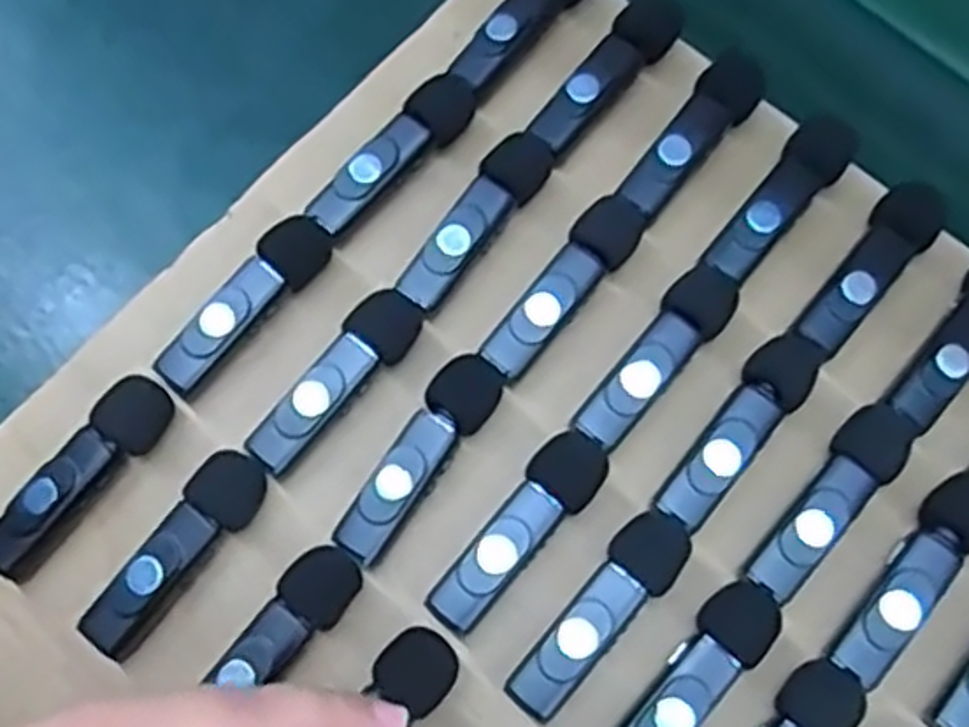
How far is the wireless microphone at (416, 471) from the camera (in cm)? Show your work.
Edge pixels: (488, 363), (343, 549)
Real size parallel to the image plane ≈ 6.8 cm
Apparent size = √((488 - 343)² + (549 - 363)²) = 236 px
Focal length ≈ 1040 px
Distance from the camera = focal length · real size / apparent size = 1040 · 6.8 / 236 = 30.0 cm
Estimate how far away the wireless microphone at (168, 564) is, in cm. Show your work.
Edge pixels: (252, 460), (100, 650)
Real size parallel to the image plane ≈ 6.8 cm
Apparent size = √((252 - 100)² + (650 - 460)²) = 243 px
Distance from the camera = focal length · real size / apparent size = 1040 · 6.8 / 243 = 29.1 cm
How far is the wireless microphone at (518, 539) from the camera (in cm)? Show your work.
Edge pixels: (593, 439), (446, 624)
Real size parallel to the image plane ≈ 6.6 cm
Apparent size = √((593 - 446)² + (624 - 439)²) = 236 px
Distance from the camera = focal length · real size / apparent size = 1040 · 6.6 / 236 = 29.1 cm
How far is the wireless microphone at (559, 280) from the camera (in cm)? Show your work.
Edge pixels: (633, 204), (490, 363)
Real size parallel to the image plane ≈ 6.4 cm
Apparent size = √((633 - 490)² + (363 - 204)²) = 214 px
Distance from the camera = focal length · real size / apparent size = 1040 · 6.4 / 214 = 31.1 cm
